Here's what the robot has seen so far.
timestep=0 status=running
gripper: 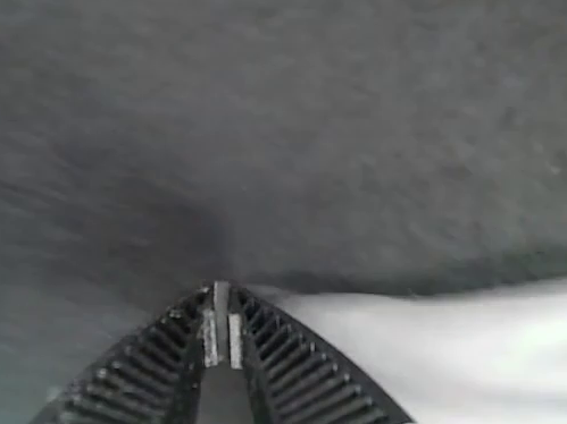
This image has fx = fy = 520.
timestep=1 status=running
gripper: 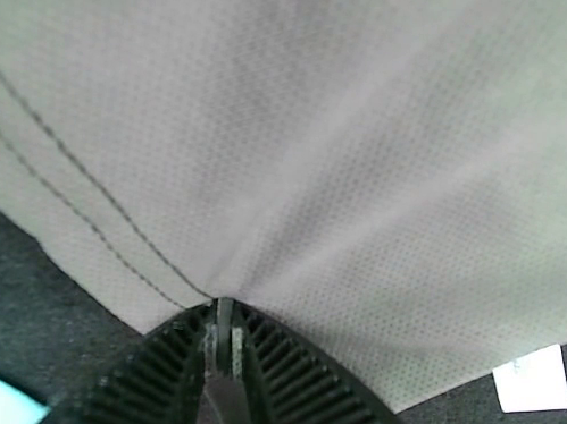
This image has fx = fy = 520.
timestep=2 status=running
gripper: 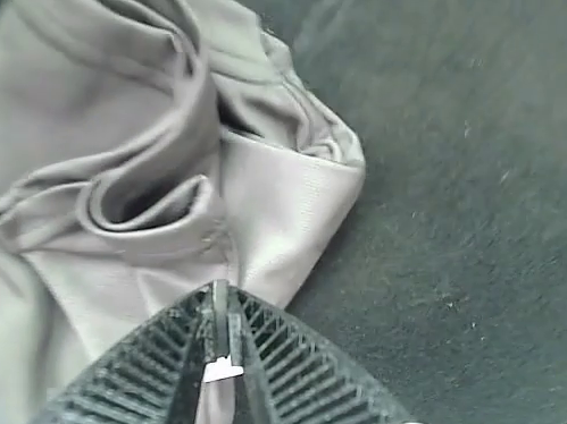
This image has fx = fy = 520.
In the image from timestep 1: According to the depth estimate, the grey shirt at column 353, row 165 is 119 millimeters from the camera.
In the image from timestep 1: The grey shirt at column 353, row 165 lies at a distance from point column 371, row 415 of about 54 millimeters.
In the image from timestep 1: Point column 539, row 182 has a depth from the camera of 155 millimeters.
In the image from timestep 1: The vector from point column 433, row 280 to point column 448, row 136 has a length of 45 millimeters.
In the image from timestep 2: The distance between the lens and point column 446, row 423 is 211 millimeters.
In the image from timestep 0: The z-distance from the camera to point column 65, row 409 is 84 millimeters.
